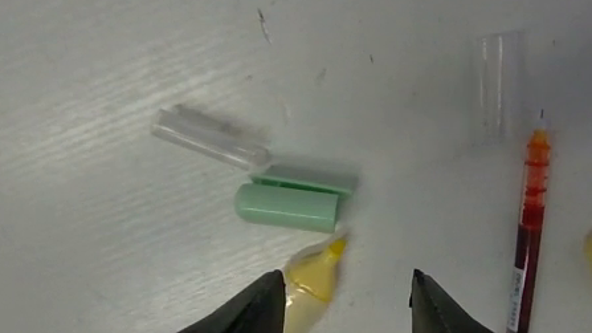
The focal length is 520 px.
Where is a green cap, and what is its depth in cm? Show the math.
Position in the image: (264, 204)
Edge pixels: (235, 200), (337, 214)
Span in the image = √((337 − 235)² + (214 − 200)²) = 103 px
Actual span ≈ 4.1 cm
Depth = focal length × actual span ÷ span in the image = 520 × 4.1 ÷ 103 = 20.7 cm
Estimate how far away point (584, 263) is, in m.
0.226
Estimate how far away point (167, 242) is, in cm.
22.6
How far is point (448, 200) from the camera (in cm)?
21.7
